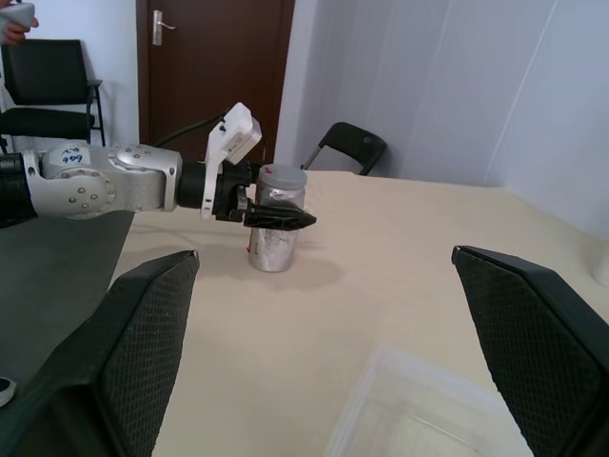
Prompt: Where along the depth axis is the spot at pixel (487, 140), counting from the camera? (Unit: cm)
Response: 93.8 centimeters

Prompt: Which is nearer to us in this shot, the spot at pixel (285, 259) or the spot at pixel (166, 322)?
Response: the spot at pixel (166, 322)

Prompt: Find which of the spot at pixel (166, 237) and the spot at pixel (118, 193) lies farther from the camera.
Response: the spot at pixel (166, 237)

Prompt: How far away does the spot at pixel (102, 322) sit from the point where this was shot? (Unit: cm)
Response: 6.3 centimeters

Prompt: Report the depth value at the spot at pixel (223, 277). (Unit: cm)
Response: 37.1 centimeters

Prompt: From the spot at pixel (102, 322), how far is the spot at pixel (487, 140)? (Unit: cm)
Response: 104.1 centimeters

